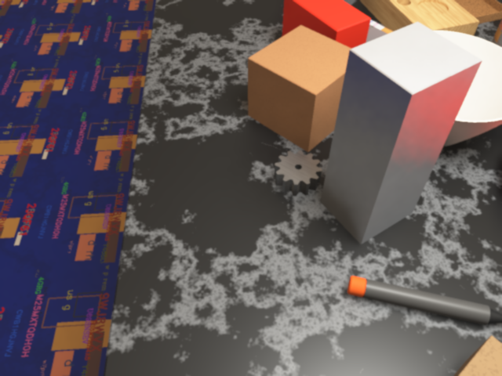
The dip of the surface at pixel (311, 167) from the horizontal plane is 0 degrees.
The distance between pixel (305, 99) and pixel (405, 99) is 17 cm.
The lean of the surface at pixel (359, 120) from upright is 0 degrees.
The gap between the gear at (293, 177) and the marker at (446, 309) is 10 cm.
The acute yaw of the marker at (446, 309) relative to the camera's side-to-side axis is 14 degrees.
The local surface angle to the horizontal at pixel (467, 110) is 56 degrees.
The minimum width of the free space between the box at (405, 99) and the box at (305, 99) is 6 cm.
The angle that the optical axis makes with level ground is 50 degrees.
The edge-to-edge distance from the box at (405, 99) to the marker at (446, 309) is 4 cm.
